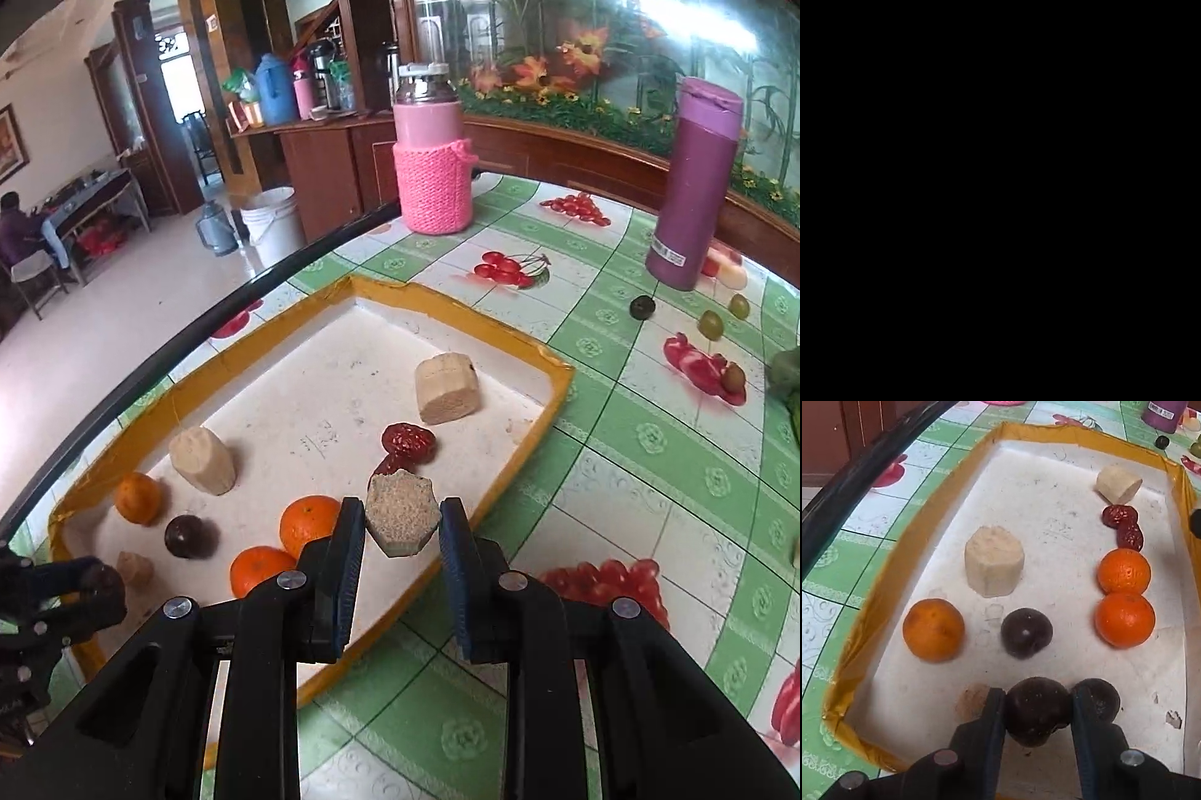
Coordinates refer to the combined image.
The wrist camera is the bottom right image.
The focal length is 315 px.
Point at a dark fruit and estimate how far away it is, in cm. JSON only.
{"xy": [1026, 634], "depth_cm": 16.1}
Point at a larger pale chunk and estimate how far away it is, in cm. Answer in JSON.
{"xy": [995, 566], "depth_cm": 16.7}
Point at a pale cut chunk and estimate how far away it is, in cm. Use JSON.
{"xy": [1117, 482], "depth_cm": 24.3}
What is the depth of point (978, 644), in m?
0.172
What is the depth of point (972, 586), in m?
0.187
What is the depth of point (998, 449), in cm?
27.8
